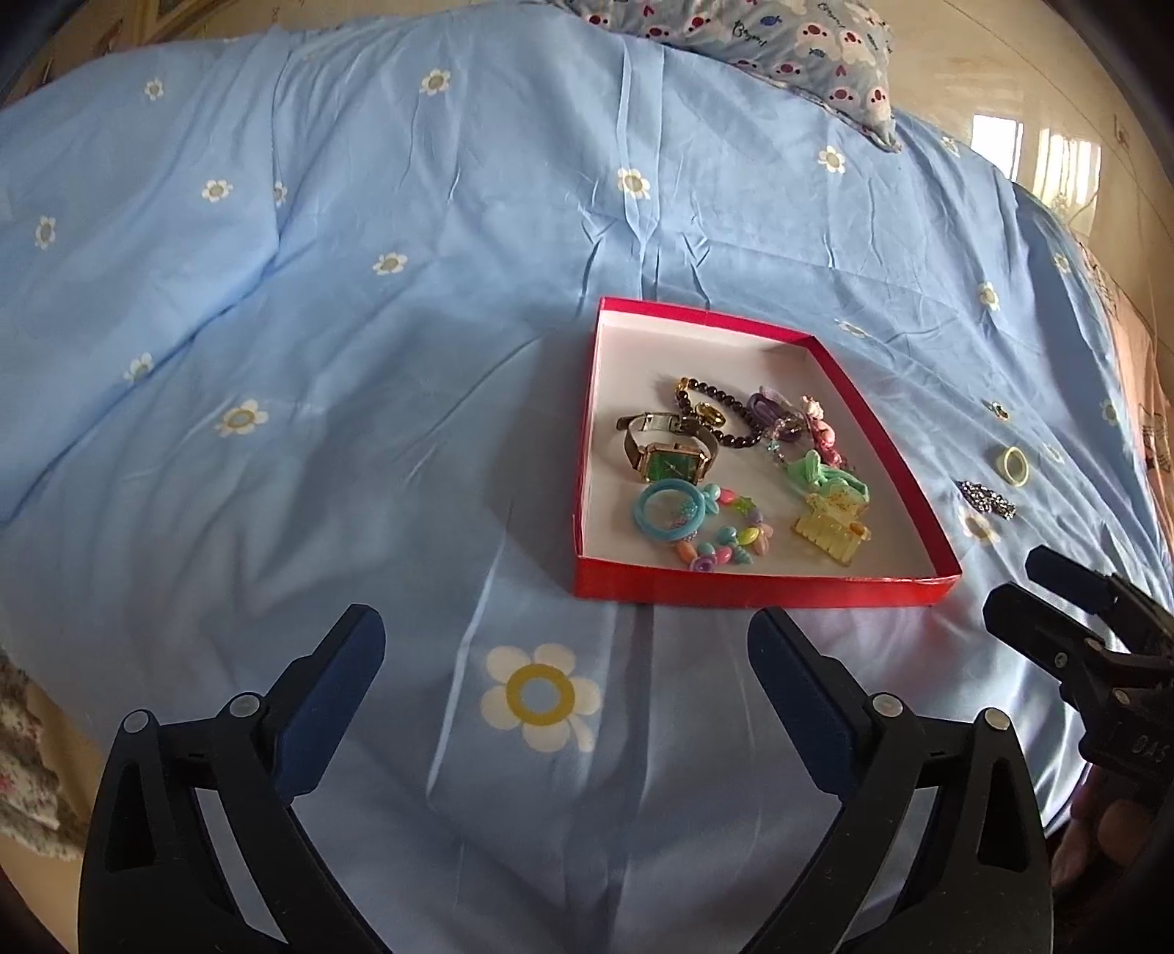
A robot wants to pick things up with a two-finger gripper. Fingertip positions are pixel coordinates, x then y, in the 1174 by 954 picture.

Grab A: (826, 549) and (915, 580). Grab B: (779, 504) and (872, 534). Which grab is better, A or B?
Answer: B

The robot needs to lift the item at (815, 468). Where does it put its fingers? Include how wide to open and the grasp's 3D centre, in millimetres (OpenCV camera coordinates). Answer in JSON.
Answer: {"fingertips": [[782, 498], [872, 523]], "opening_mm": 61, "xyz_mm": [150, 16, 228]}

